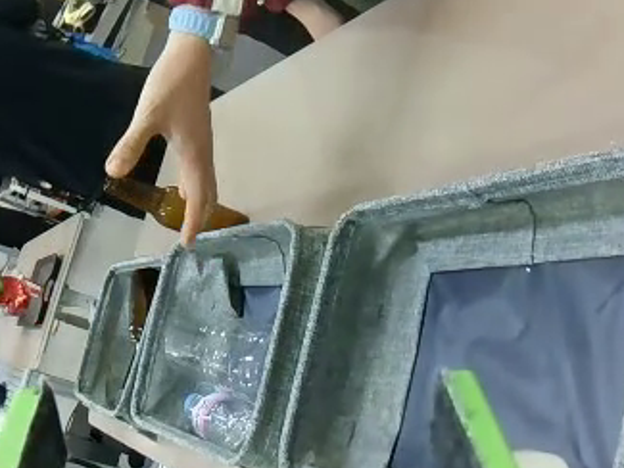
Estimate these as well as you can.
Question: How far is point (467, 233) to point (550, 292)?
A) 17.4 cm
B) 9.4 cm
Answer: B

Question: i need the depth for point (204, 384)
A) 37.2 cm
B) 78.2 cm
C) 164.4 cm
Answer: B

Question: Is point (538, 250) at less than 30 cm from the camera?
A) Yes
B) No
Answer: B

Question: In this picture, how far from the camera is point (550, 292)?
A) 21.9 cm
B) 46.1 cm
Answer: B

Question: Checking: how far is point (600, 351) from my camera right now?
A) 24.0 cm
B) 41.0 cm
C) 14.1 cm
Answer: B

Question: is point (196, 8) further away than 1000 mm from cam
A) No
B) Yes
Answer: A

